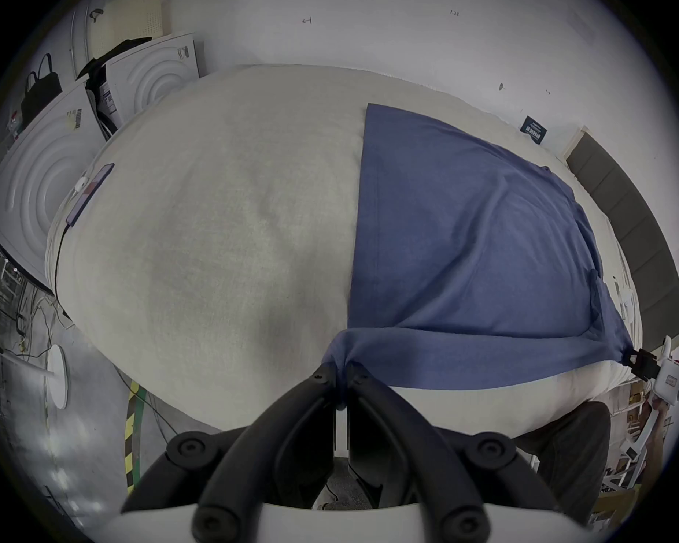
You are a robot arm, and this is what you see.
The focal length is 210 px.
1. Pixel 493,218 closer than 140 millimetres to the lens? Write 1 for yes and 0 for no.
0
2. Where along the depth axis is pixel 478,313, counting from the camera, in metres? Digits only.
0.166
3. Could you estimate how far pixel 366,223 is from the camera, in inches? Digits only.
7.6
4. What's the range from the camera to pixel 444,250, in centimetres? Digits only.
18.9
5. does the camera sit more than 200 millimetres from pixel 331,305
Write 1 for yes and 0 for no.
0
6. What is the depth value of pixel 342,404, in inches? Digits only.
3.4
